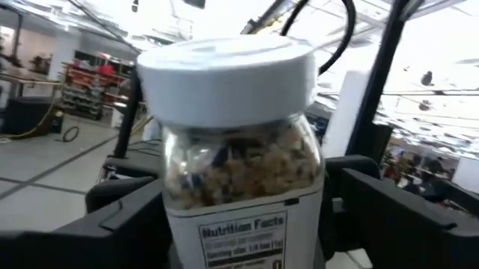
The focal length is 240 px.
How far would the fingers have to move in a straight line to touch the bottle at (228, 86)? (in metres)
0.064

